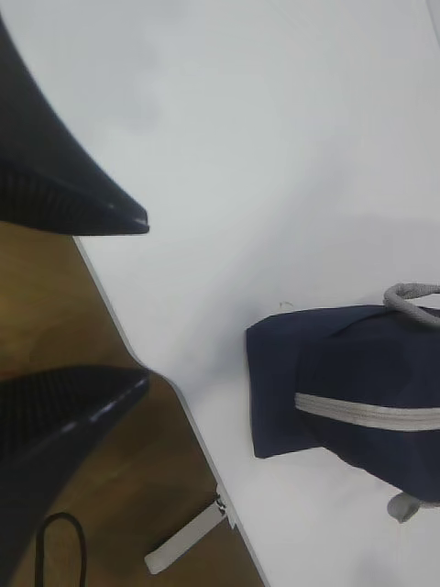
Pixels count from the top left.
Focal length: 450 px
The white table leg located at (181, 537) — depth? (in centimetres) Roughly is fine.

127 centimeters

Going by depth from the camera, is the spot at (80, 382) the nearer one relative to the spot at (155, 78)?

yep

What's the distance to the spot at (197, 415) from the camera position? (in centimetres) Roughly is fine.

46 centimeters

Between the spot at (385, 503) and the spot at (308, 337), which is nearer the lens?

the spot at (308, 337)

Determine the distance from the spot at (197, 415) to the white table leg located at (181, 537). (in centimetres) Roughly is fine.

100 centimeters

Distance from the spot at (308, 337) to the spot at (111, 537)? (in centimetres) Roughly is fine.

107 centimeters

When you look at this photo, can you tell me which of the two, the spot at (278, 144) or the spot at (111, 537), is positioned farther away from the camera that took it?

the spot at (111, 537)

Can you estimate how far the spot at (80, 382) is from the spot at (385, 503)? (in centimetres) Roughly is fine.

58 centimeters

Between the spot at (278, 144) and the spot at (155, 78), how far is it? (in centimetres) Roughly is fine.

15 centimeters

